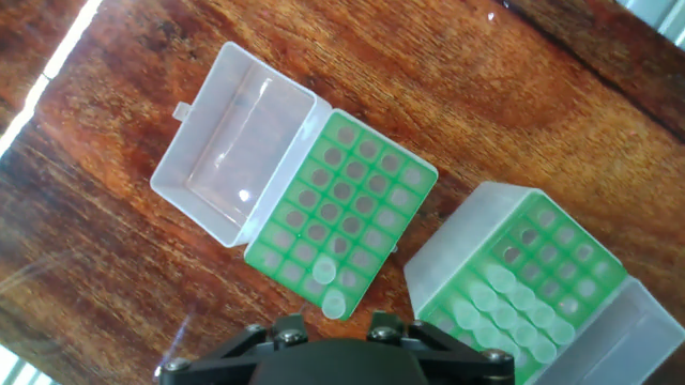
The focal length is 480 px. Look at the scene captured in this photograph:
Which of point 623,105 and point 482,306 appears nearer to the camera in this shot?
point 482,306

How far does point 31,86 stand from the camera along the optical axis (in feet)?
1.464

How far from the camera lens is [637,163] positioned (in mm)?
450

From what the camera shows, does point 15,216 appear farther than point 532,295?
Yes

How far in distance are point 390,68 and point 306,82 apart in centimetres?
7.7

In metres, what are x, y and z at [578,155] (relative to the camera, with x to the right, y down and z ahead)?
(0.215, -0.030, 0.448)

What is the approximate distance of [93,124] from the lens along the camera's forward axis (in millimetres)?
450

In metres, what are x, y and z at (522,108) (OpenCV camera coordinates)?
(0.162, -0.073, 0.444)

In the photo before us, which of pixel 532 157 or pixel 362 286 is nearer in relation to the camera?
pixel 362 286

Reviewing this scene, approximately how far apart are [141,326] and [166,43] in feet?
0.883

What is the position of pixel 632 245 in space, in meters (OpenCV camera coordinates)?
(0.270, 0.054, 0.458)

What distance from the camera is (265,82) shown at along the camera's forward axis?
39.3cm

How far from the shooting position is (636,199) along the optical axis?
45.3 cm

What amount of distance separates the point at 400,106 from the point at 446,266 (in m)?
0.163

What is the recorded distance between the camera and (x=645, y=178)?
17.75 inches

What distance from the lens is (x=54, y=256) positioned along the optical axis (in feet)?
1.517

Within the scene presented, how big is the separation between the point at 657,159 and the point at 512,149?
5.31 inches

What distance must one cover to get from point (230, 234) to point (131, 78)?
0.193 meters

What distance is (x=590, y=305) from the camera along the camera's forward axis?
32.8cm

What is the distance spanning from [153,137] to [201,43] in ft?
0.320

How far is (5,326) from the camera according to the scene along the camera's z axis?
469mm
